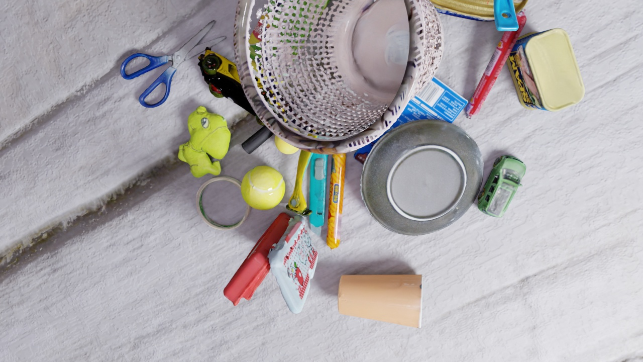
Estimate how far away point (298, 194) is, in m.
0.67
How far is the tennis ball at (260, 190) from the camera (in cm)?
68.0
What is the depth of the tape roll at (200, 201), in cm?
72.0
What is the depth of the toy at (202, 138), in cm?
69.3
